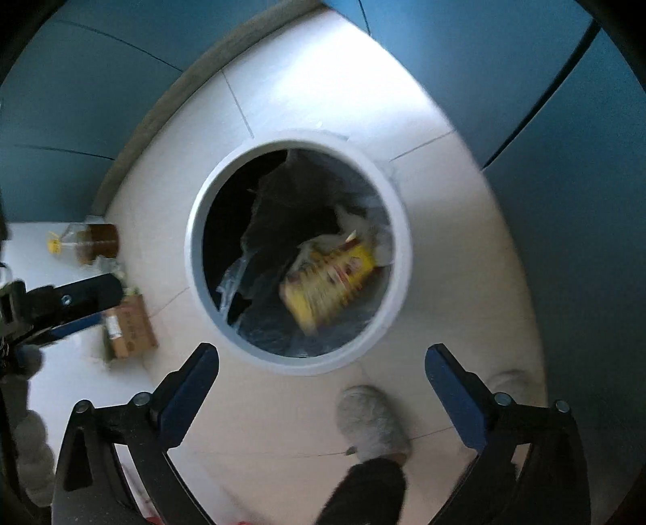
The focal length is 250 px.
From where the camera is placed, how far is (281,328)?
0.31 metres

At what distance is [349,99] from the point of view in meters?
0.42

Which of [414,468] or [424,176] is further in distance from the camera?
[414,468]

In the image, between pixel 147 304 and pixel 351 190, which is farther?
pixel 147 304

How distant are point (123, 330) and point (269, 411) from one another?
547 mm

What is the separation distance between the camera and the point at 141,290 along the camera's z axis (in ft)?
2.44

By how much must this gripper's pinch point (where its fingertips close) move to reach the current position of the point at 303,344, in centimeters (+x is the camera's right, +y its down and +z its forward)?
(-2.2, 4.4, 15.6)

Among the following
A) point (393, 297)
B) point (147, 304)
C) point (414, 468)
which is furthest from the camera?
point (147, 304)

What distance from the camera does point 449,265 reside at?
0.40 metres

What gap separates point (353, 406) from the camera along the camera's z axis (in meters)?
0.46

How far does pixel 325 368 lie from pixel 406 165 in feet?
1.20

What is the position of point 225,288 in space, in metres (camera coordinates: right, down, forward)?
(-0.115, 0.016, 0.290)

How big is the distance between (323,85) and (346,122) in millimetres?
121

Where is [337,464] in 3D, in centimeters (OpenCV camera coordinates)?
(4.4, 50.9, 53.4)

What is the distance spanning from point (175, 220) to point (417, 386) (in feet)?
2.47

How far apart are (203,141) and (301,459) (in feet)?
3.06

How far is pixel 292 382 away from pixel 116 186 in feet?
3.37

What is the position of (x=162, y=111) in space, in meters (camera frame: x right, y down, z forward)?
(-0.522, -0.540, 0.568)

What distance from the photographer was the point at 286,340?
11.47 inches

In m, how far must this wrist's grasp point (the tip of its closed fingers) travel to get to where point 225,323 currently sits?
0.18

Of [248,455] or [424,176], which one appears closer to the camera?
[424,176]

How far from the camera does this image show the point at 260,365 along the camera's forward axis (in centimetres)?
25.4

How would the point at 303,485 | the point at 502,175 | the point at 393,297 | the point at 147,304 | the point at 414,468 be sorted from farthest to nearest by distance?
the point at 147,304 → the point at 303,485 → the point at 414,468 → the point at 502,175 → the point at 393,297

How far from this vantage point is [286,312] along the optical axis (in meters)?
0.34

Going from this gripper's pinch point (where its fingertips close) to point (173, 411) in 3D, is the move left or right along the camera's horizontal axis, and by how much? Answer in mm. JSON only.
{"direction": "left", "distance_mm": 52}

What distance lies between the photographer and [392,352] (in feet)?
1.49

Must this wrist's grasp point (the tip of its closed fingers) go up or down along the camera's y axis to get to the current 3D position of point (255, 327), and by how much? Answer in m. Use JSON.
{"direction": "down", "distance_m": 0.027}
